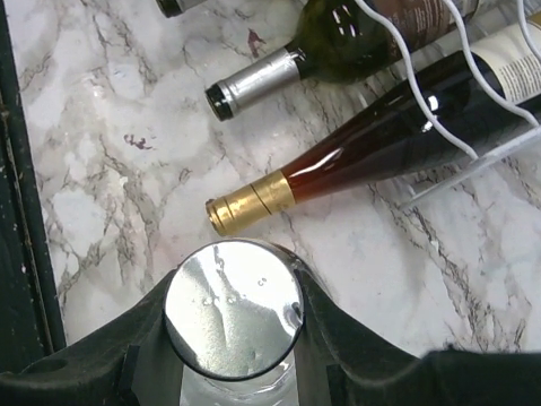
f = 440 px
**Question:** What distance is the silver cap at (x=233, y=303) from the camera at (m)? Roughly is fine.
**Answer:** About 0.11m from the camera.

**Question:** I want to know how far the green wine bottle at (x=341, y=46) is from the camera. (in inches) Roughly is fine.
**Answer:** I'd say 13in.

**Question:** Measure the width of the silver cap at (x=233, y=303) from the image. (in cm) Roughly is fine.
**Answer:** About 3cm.

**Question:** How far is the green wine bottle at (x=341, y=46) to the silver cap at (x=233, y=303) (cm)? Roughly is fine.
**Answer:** About 27cm apart.

